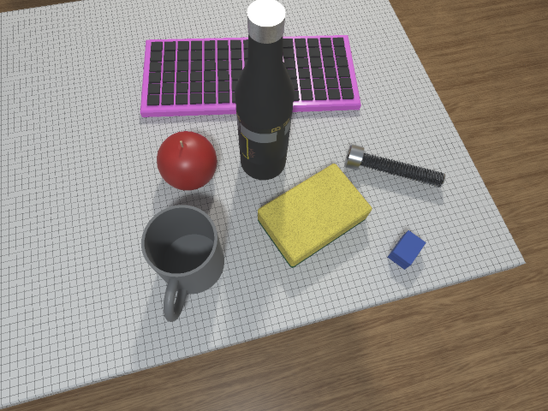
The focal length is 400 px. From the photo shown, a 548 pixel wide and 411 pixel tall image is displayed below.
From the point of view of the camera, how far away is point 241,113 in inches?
15.80

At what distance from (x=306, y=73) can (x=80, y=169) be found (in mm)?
331

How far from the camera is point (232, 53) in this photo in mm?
572

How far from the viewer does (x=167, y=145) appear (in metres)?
0.46

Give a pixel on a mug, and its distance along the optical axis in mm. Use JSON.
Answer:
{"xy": [182, 252], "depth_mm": 466}

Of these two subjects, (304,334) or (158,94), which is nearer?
(158,94)

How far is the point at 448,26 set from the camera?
5.617 ft

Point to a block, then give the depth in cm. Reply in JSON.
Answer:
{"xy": [407, 250], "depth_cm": 45.7}

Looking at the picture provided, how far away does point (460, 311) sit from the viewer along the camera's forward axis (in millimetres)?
1231

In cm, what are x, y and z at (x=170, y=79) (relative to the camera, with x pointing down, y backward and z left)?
(-17.5, -55.0, 14.3)

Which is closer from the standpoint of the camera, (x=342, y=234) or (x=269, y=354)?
(x=342, y=234)

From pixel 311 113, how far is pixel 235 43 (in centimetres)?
15.4

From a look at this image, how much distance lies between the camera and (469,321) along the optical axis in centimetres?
121.9

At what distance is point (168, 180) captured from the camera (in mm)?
463

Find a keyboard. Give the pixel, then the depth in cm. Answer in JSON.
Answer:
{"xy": [220, 63], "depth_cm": 56.4}

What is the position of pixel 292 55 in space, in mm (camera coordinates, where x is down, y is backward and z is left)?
(-217, -575, -27)

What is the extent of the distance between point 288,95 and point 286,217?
0.14 m

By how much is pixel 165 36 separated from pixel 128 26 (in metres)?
0.06

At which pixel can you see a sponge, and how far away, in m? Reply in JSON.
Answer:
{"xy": [312, 214], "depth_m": 0.459}

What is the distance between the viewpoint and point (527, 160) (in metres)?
1.46

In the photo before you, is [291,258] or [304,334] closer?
[291,258]
